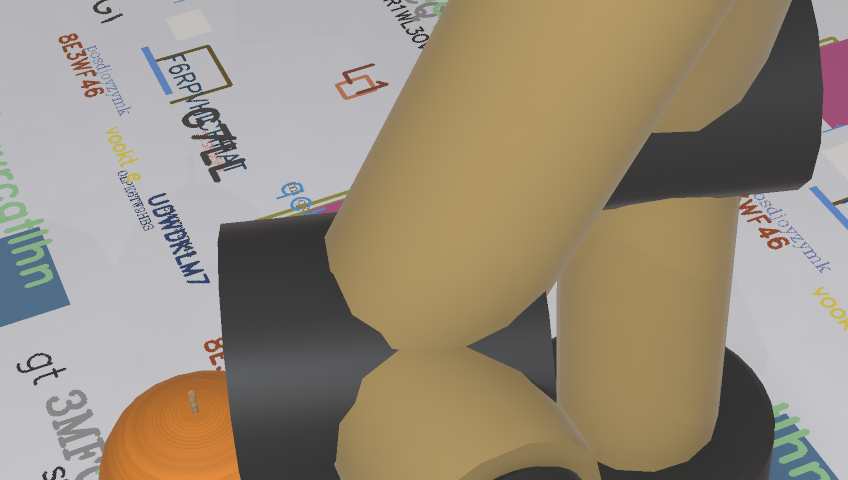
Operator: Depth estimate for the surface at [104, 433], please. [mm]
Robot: 739 mm.
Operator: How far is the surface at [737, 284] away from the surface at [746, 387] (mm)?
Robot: 101 mm.
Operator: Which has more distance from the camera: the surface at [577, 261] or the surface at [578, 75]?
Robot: The surface at [577, 261].
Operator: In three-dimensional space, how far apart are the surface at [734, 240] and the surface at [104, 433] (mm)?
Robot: 287 mm.
